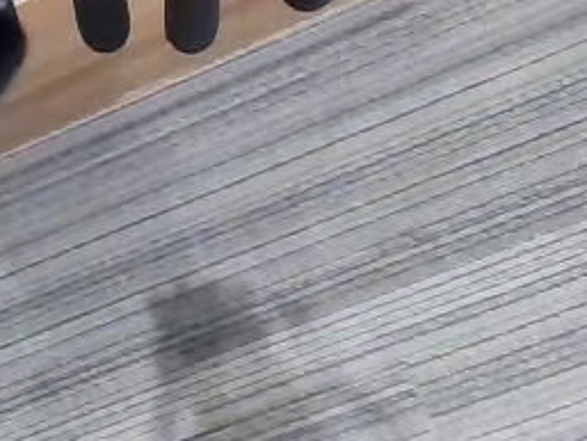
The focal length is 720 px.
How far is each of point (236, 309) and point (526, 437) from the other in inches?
8.11

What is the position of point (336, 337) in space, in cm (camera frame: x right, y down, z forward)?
(2.9, 8.5, 56.4)

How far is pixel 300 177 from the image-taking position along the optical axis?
23.18 inches

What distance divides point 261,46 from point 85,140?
0.551 feet

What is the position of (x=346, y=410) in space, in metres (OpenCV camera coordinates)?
(0.034, 0.134, 0.554)

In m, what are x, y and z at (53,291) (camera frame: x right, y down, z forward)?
(-0.193, 0.060, 0.573)

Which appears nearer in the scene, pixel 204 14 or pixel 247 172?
pixel 204 14

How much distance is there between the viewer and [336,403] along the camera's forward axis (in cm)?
55.5

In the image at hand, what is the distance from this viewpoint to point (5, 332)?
22.30 inches

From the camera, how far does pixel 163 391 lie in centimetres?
55.6

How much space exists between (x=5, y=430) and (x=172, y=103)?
303 mm

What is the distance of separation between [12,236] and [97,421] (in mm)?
169

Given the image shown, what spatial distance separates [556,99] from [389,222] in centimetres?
14.9

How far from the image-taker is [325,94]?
0.602 m

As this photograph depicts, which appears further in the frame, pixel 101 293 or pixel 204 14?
pixel 101 293

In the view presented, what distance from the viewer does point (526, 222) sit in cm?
58.4

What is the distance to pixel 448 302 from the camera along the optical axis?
571 millimetres

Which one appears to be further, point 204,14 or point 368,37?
point 368,37

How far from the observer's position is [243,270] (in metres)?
0.575

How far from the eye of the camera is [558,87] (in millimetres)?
602

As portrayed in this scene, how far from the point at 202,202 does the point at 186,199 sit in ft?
0.043
